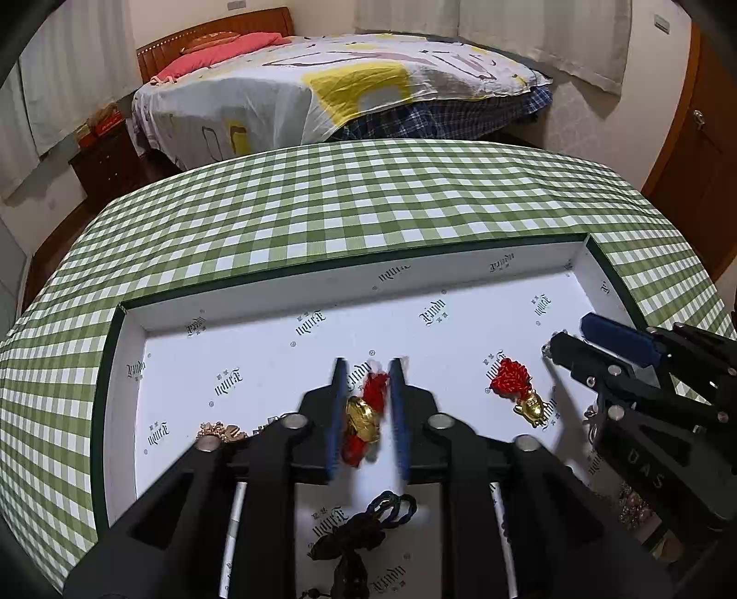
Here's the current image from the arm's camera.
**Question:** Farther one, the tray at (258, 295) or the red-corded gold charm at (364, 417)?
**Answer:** The tray.

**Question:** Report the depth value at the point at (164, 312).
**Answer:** About 14.3 centimeters.

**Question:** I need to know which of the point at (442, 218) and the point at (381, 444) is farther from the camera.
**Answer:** The point at (442, 218).

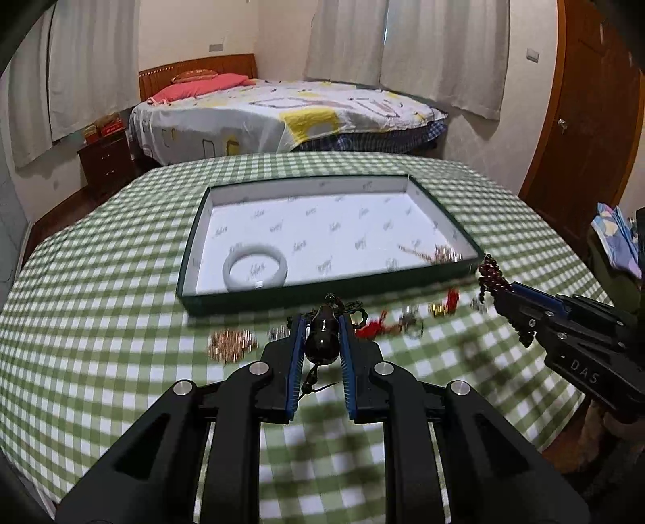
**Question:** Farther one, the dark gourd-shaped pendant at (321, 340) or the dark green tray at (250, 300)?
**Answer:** The dark green tray.

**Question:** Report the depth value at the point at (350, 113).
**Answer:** About 72.8 centimeters.

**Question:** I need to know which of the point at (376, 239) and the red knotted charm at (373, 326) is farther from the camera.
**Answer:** The point at (376, 239).

